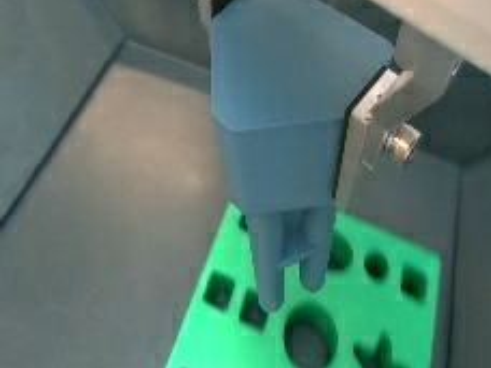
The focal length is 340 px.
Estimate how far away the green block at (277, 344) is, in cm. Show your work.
Actual span ~ 23.9 cm
Edges: (178, 335), (429, 360)
Span in the image = sqrt((429 - 178)**2 + (360 - 335)**2) = 252 px
Depth = focal length * actual span / span in the image = 340 * 23.9 / 252 = 32.2 cm
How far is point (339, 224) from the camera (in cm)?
37.0
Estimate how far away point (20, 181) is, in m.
0.432
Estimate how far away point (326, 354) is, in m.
0.362
